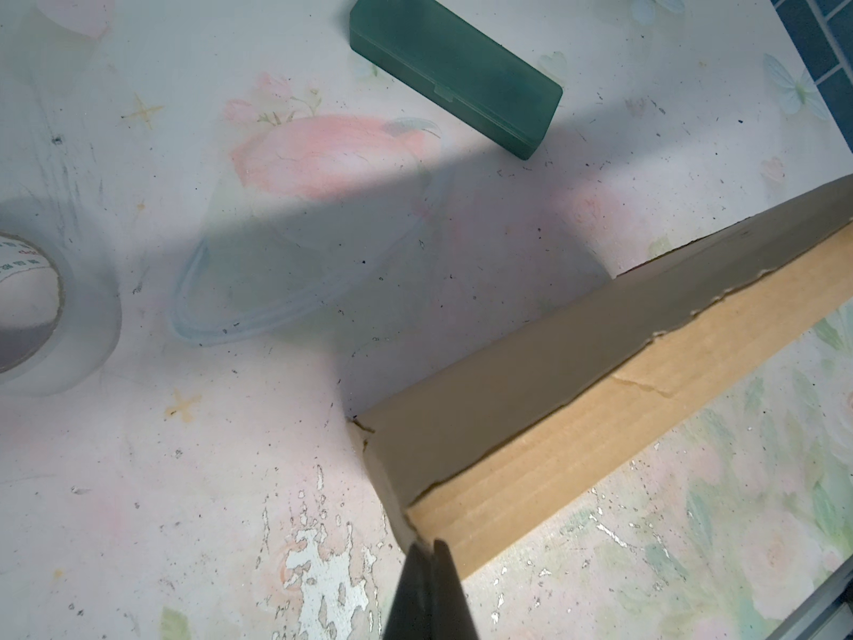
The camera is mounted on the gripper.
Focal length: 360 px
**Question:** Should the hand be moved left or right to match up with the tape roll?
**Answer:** left

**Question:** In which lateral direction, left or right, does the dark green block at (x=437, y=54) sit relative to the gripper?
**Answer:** right

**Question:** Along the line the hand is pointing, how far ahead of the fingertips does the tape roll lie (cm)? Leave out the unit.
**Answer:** 15.7

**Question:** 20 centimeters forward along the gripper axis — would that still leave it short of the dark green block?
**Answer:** Yep

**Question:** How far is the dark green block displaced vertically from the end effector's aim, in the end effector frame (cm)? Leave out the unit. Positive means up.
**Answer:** 16.5

